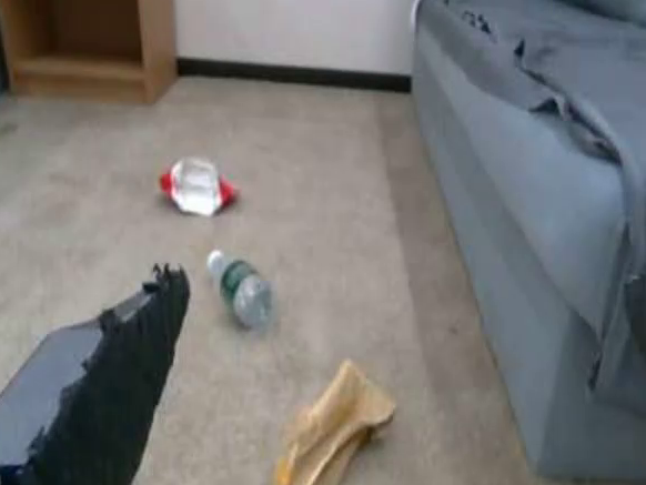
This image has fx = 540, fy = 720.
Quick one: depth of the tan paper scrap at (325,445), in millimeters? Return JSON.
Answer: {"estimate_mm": 601}
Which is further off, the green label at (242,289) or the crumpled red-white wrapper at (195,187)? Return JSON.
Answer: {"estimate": "crumpled red-white wrapper"}
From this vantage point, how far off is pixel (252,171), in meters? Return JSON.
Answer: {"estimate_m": 1.344}
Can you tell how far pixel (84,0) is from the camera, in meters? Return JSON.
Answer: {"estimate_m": 1.844}
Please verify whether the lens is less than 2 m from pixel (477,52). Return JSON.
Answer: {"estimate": true}
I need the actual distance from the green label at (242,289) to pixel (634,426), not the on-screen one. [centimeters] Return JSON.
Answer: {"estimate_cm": 53.9}
